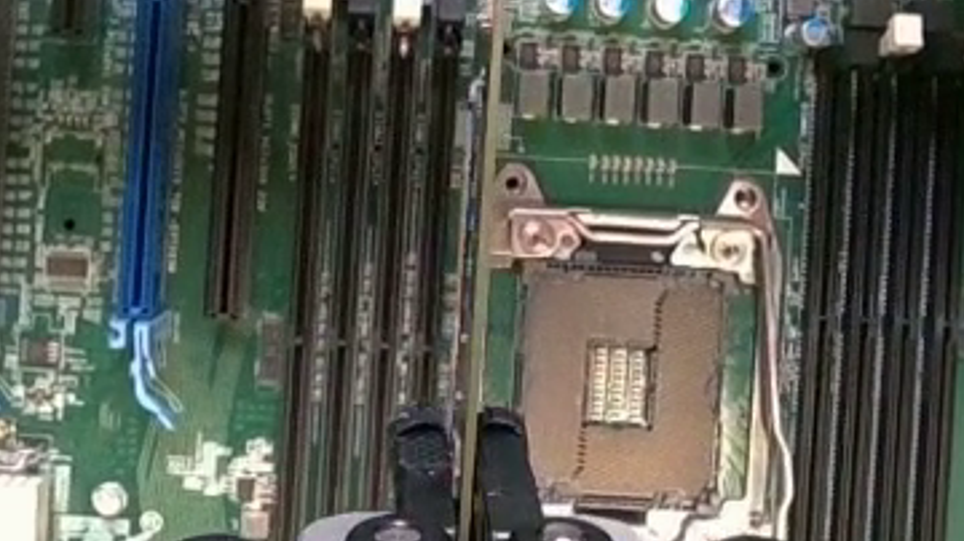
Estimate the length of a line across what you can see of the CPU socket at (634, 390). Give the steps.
Physical span: about 4.7 cm
Opposite edges: (523, 386), (718, 394)
Span in pixels = sqrt((718 - 523)^2 + (394 - 386)^2) = 195 px
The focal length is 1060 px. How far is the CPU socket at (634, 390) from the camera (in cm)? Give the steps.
Depth = focal length * physical span / span in pixels = 1060 * 4.7 / 195 = 25.5 cm
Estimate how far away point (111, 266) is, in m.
0.254
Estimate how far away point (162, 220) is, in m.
0.254
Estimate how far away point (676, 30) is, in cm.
25.6
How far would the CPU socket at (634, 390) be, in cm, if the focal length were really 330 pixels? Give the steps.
Depth = focal length * physical span / span in pixels = 330 * 4.7 / 195 = 8.0 cm
